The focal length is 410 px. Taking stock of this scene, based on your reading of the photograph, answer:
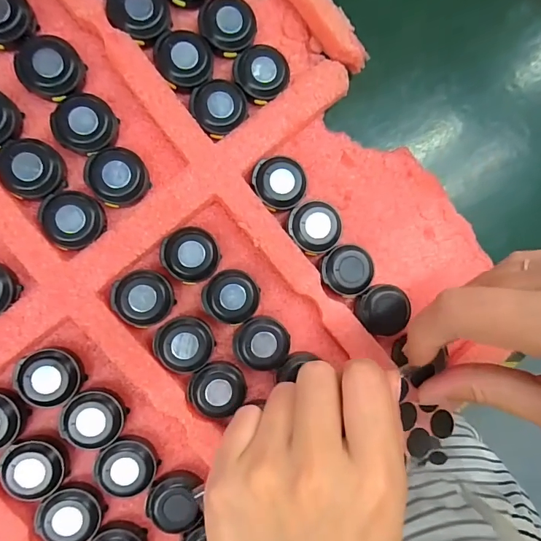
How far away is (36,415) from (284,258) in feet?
0.511

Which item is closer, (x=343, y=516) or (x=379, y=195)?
(x=343, y=516)

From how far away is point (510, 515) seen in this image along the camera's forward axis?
1.081ft

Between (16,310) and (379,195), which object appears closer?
(16,310)

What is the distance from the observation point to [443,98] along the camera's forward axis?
0.270 metres

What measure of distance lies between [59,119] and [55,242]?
0.204 feet

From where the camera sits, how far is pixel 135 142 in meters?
0.227

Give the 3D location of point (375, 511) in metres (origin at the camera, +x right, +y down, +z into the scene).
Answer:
(0.036, 0.084, 0.137)

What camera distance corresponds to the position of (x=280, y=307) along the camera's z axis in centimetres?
23.5

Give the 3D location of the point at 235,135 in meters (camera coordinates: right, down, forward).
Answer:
(-0.019, -0.073, 0.224)

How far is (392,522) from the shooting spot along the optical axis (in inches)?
5.50

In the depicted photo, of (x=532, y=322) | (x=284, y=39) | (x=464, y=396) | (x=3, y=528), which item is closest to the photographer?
(x=532, y=322)

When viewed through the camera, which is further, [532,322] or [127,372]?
[127,372]

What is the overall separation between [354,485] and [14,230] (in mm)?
195

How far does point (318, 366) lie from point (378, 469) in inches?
1.87

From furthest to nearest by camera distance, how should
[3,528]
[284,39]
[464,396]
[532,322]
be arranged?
[284,39] > [3,528] > [464,396] > [532,322]

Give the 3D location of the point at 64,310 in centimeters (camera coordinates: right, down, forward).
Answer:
(-10.4, 2.1, 20.7)

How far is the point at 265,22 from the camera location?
24.2 centimetres

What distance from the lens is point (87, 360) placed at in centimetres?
21.9

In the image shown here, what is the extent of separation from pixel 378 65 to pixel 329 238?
4.96 inches

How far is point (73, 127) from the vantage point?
0.210 m

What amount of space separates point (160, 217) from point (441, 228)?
16.7 centimetres

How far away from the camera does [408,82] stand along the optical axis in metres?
0.266
